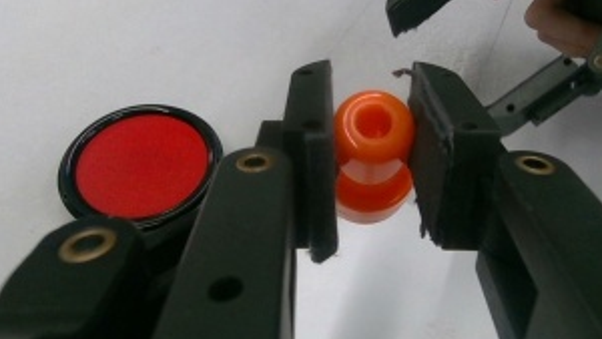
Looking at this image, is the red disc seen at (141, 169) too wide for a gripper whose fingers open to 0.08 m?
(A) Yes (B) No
(B)
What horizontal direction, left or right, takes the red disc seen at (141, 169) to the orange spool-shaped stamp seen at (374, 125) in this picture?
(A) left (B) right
(B)
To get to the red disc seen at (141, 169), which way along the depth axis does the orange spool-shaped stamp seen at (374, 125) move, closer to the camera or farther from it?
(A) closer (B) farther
(B)
